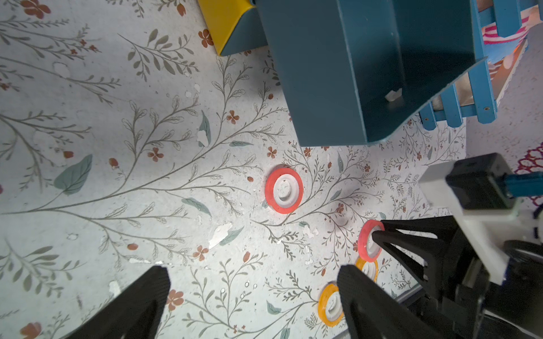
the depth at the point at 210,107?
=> It's roughly 8 inches from the lens.
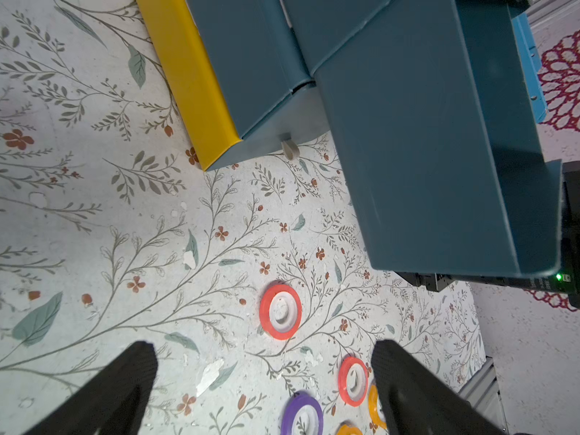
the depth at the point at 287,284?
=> It's roughly 11 inches from the lens.
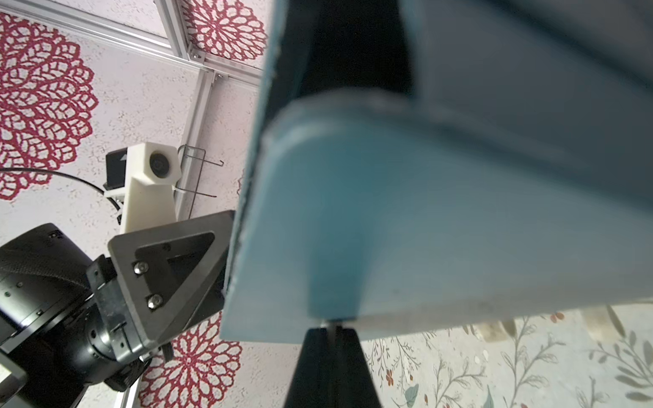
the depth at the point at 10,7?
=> It's roughly 21 inches from the lens.
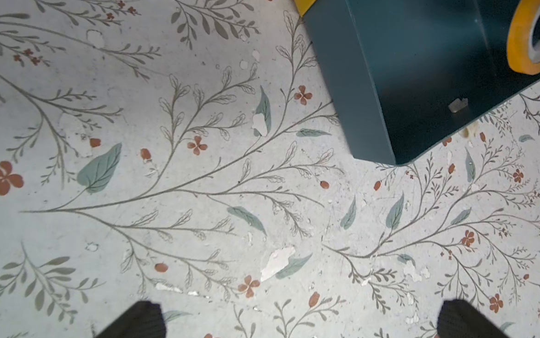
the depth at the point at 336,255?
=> It's roughly 10 inches from the lens.
